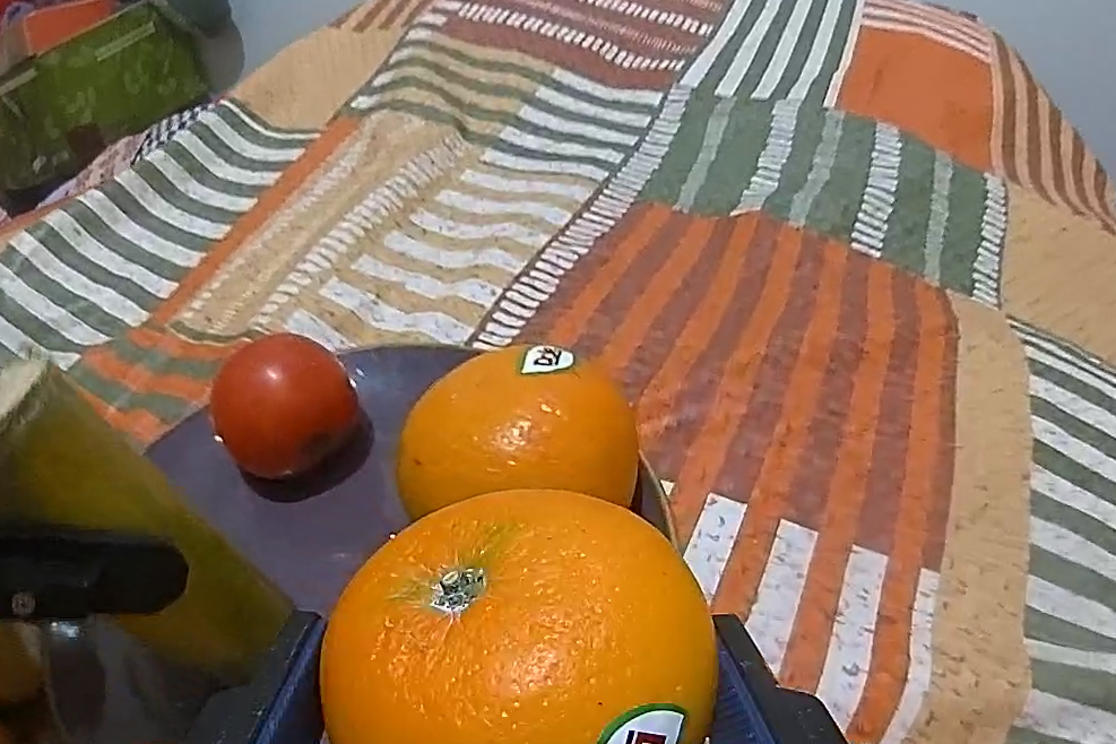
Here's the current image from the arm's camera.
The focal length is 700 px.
Prompt: Would the lens need a longer focus distance for the large glossy red tomato at pixel 280,399 than for the orange at pixel 519,659?
A) yes
B) no
Response: A

Prompt: From the camera's view, to catch the large glossy red tomato at pixel 280,399 before it topples sideways into the orange at pixel 519,659, put the support on its left or right side?
A) right
B) left
Response: A

Prompt: To push the large glossy red tomato at pixel 280,399 away from the orange at pixel 519,659, should I put my hand on the left or right side of the large glossy red tomato at pixel 280,399, as seen from the camera?
A) right
B) left
Response: A

Prompt: If the items were listed from top to bottom as they appear in the image, would the large glossy red tomato at pixel 280,399 come after the orange at pixel 519,659?
A) yes
B) no
Response: B

Prompt: I want a half-size crop that excludes the part of the dark plate at pixel 118,695. Which half do I discard, right or left?
A) right
B) left
Response: B

